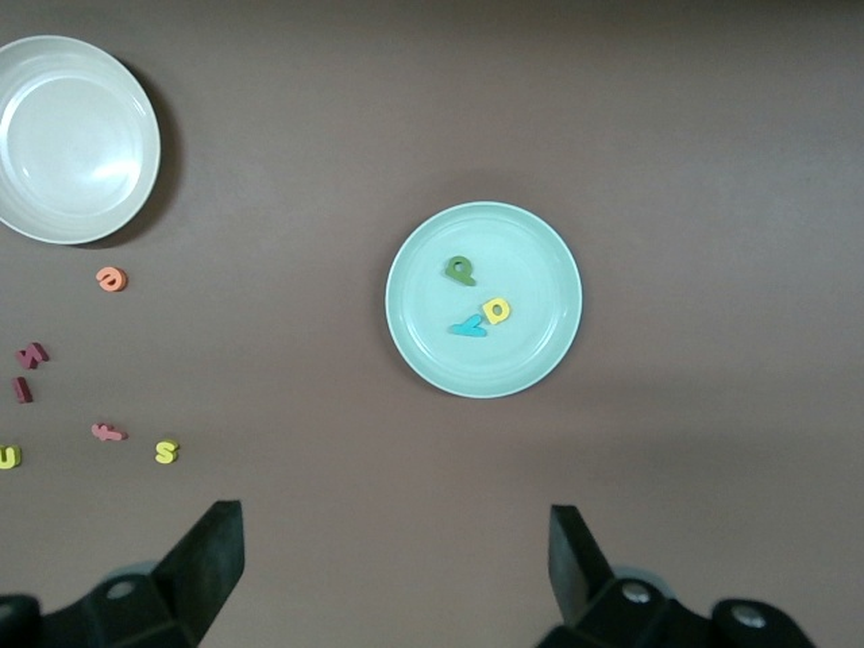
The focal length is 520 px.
left/right distance from the fingertips to the green plate seen at column 540, row 272 -> 0.124 m to the right
how far do I still have to push forward to be even with the green plate seen at column 540, row 272 -> About 0.389 m
Seen from my wrist camera, is the green plate seen at column 540, row 272 above or below my line, and how far? -> 0.071 m up
